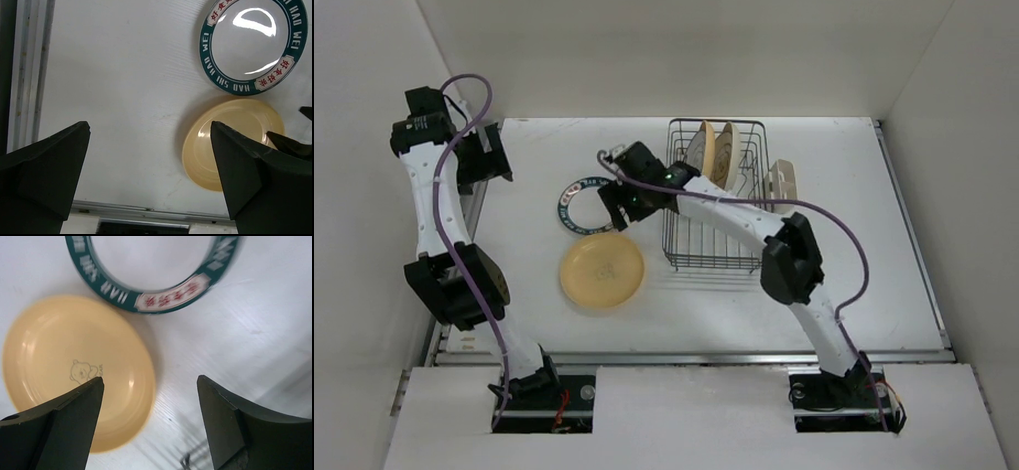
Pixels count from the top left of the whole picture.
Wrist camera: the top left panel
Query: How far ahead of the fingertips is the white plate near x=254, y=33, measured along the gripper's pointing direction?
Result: About 22.1 cm along the axis.
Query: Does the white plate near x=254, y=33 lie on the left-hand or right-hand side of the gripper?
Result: Should be right.
